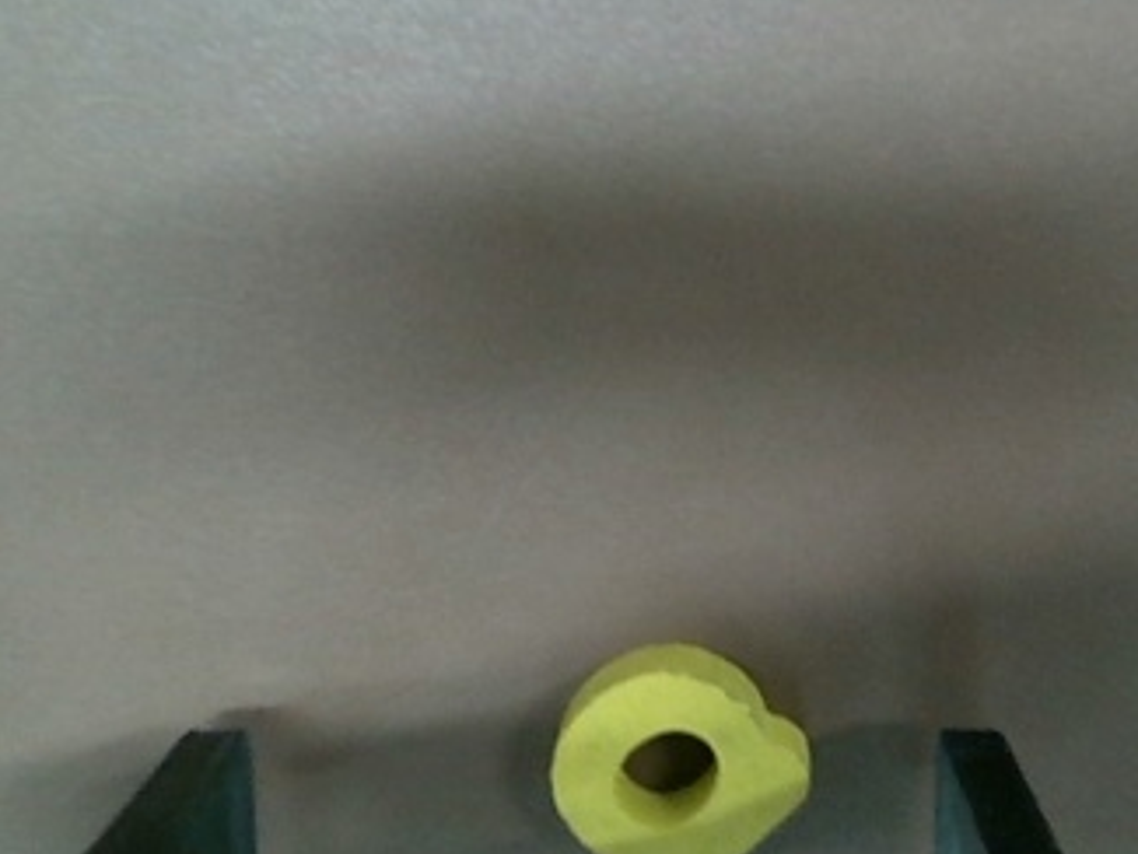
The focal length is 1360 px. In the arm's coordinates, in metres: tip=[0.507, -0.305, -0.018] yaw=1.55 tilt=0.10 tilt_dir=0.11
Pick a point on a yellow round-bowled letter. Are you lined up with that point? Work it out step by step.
Yellow round-bowled letter: at (670, 768)
Going straight down, the gripper lands at: (594, 776)
Gap right in the image ~ 0.009 m
Gap up in the image ~ 0.007 m
Image right, in the arm's axes = (cos(yaw), sin(yaw)) = (cos(1.55), sin(1.55)) = (0.021, 1.000)
Image up, in the arm's axes = (-sin(yaw), cos(yaw)) = (-1.000, 0.021)
Move = gap right * image right + gap up * image up = 0.009 * (0.021, 1.000) + 0.007 * (-1.000, 0.021) = (-0.007, 0.009) m
Target = tip + move = (0.507, -0.305) + (-0.007, 0.009) = (0.500, -0.296) m
Length of the move = sqrt((-0.007)**2 + 0.009**2) = 0.011 m
Lined up (within 0.02 m)? 0.011 < 0.02, so yes
